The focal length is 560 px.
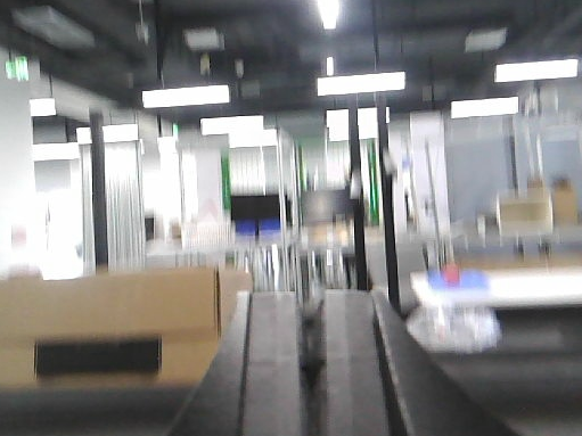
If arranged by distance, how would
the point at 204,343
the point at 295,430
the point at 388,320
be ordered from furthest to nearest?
the point at 204,343 > the point at 388,320 > the point at 295,430

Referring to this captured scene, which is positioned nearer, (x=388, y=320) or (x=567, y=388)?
(x=388, y=320)

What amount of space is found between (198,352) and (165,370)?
7.0 cm

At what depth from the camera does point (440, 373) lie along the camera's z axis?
8.8 centimetres

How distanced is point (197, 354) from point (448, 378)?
101.2 centimetres

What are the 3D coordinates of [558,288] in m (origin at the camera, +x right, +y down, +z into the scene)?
(0.995, 0.262, 2.106)

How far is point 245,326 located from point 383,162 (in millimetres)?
1936

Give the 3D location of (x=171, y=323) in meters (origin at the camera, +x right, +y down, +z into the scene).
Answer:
(-0.218, 0.193, 1.060)

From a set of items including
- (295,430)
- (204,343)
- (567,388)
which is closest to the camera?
(295,430)

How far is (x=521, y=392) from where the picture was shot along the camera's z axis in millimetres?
951

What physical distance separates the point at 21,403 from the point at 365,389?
1150mm

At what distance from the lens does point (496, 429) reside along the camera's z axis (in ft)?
0.238

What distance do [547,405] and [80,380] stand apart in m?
0.822

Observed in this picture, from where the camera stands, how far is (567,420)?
3.049 feet

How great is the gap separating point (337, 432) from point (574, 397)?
101.6 cm

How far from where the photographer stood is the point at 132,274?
1044 mm

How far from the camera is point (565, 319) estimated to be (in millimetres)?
1813

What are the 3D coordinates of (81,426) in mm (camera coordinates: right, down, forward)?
(-379, 376, 1072)

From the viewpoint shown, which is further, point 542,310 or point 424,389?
point 542,310

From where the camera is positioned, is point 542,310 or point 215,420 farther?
point 542,310

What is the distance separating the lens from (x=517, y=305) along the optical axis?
1950 mm

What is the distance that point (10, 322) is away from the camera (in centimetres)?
110.3

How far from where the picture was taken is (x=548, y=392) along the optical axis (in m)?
0.946
